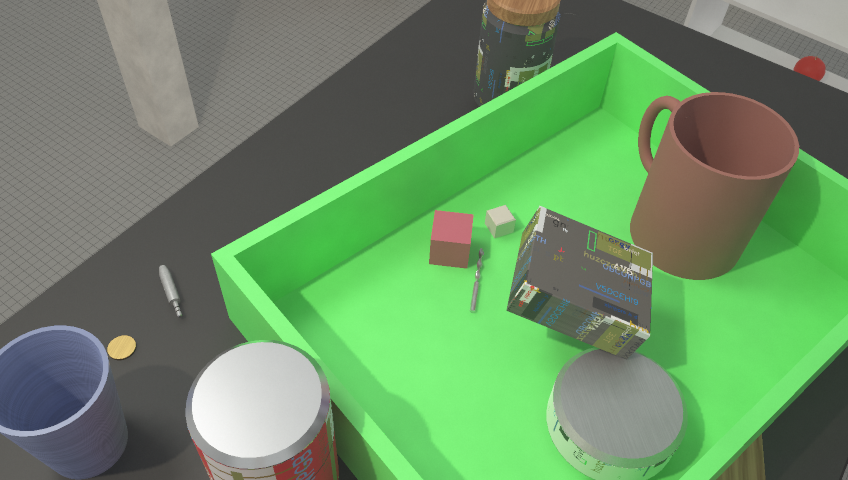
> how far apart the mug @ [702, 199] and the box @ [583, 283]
~113 millimeters.
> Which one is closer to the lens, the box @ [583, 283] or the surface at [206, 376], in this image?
The surface at [206, 376].
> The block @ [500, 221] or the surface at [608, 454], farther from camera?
The block @ [500, 221].
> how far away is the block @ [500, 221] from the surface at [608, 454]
~205 millimeters.
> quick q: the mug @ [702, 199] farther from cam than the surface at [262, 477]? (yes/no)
Yes.
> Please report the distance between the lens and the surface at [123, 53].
~1781 millimeters.
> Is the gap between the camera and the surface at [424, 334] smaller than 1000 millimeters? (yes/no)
Yes.
